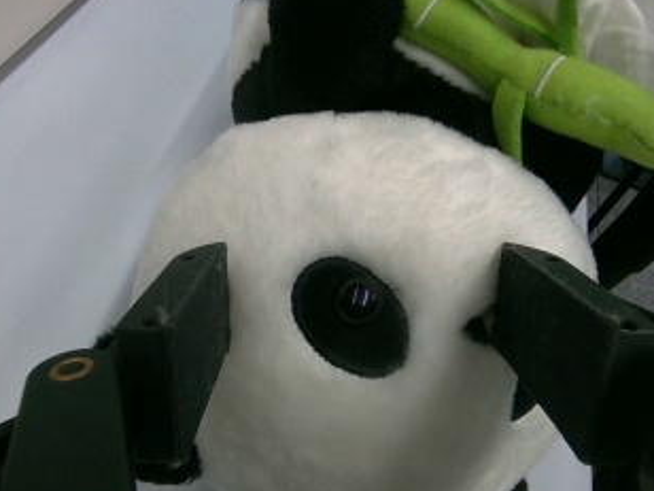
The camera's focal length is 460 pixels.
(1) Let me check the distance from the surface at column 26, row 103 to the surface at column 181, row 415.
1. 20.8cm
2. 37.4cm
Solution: 1.
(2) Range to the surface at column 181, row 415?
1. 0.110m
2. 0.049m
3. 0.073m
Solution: 3.
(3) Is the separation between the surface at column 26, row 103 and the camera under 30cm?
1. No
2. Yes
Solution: 2.
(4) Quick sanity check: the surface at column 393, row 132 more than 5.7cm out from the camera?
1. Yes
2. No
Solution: 1.
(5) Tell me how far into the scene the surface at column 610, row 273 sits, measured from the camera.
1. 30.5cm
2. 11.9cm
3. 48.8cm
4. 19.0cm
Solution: 3.
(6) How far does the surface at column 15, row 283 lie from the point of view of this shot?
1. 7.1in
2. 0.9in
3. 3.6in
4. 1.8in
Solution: 1.
